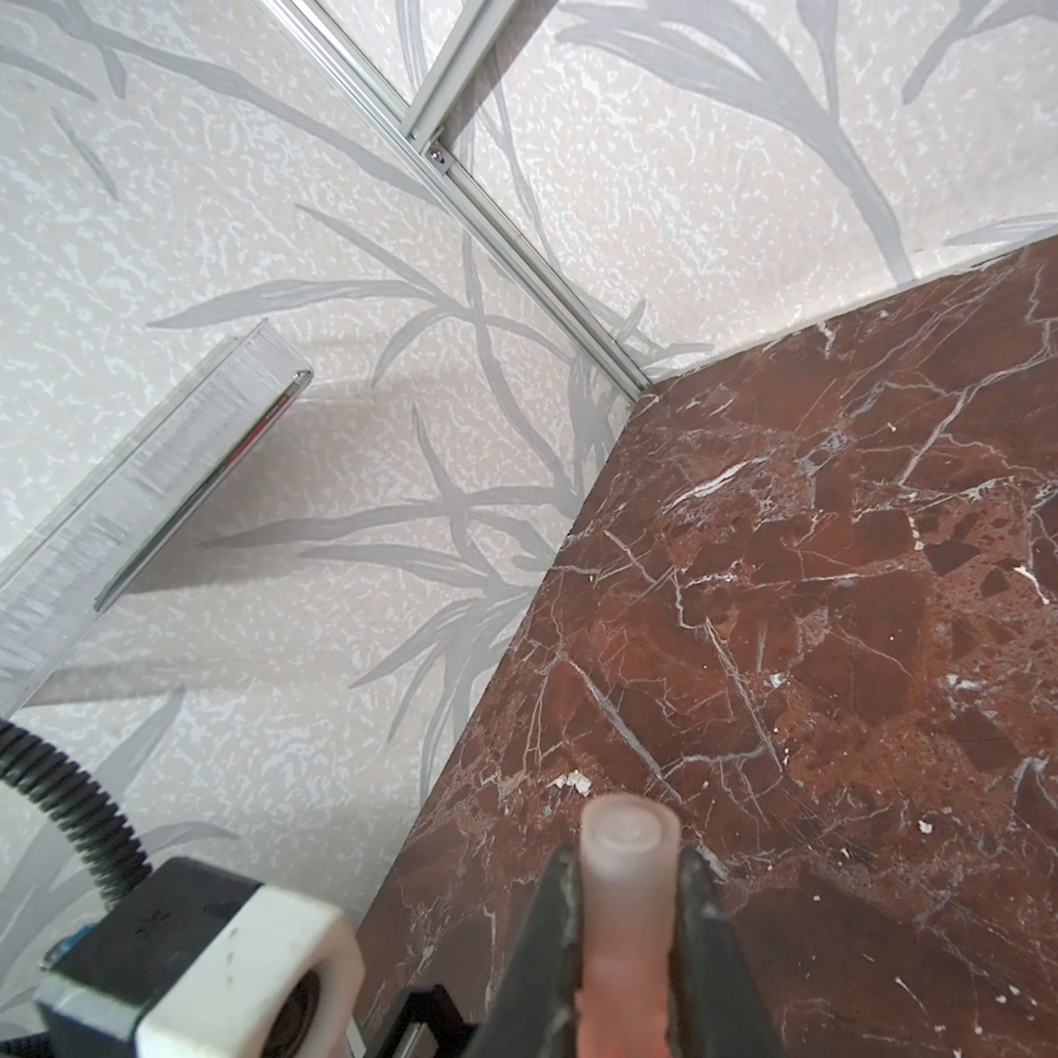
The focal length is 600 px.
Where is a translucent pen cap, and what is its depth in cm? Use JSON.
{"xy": [629, 880], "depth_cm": 8.1}
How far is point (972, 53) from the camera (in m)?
0.417
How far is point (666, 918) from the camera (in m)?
0.074
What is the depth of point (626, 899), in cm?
7.8
